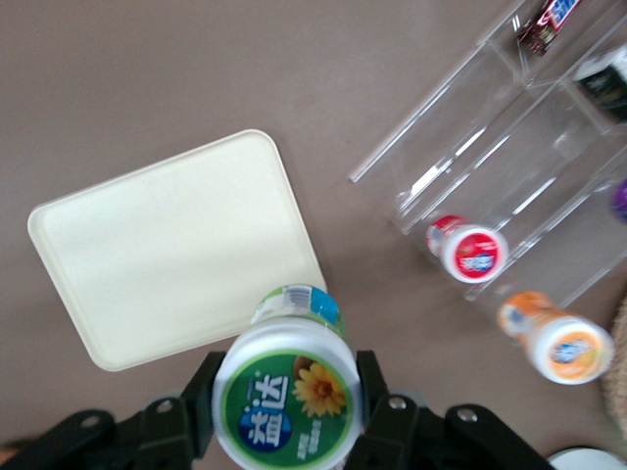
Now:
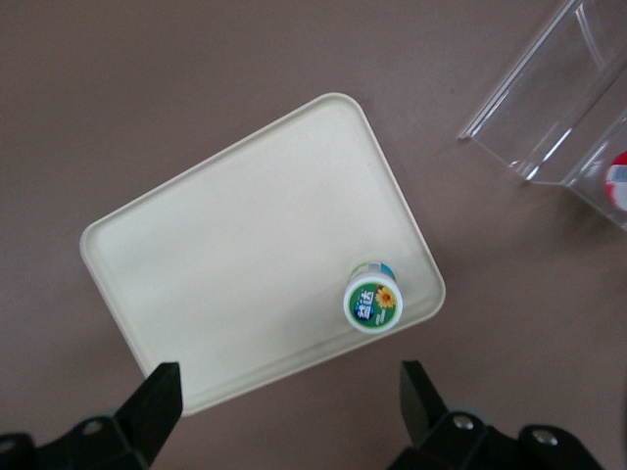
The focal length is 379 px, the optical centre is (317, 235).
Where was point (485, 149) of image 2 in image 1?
[365, 191]
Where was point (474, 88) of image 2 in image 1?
[363, 143]
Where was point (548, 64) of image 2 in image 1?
[417, 134]
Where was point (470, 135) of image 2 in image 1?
[355, 180]
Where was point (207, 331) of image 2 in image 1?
[136, 304]
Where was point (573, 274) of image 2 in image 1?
[416, 289]
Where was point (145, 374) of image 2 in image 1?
[80, 333]
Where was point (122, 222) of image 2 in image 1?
[68, 208]
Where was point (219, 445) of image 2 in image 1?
[140, 393]
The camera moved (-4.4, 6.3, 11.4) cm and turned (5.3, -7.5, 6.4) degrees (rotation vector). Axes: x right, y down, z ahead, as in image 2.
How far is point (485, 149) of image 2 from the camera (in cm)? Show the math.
Same point in image 1: (365, 191)
Lens distortion: small
Without the rotation = (365, 191) rotated by (-5.3, 7.5, -6.4) degrees = (413, 218)
Disparity in x = 413 - 485 = -72 px
Pixels from centre = 413 - 317 = 96 px
Depth = (focal length * move right - pixels from centre * move ahead) / disparity = (379 * (-4.4) - 96 * 11.4) / (-72) = (-1667.6 - 1094.4) / (-72) = -2762 / (-72) = 38.4 cm
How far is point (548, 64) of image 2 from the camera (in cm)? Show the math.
Same point in image 1: (417, 134)
Lens distortion: small
Without the rotation = (417, 134) rotated by (-5.3, 7.5, -6.4) degrees = (459, 154)
Disparity in y = 154 - 64 = 90 px
Pixels from centre = 154 - 235 = -81 px
Depth = (focal length * move down - pixels from centre * move ahead) / disparity = (379 * 6.3 - (-81) * 11.4) / 90 = (2387.7 - (-923.4)) / 90 = 3311.1 / 90 = 36.8 cm
